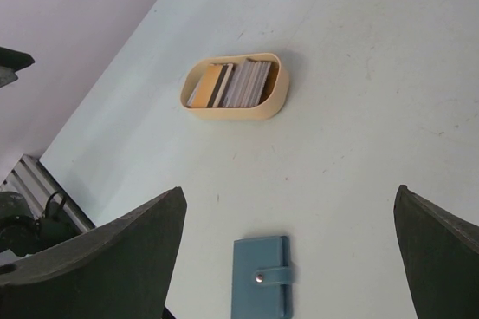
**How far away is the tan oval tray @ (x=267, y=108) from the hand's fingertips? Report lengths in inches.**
16.6 in

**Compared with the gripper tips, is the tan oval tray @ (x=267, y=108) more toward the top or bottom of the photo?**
top

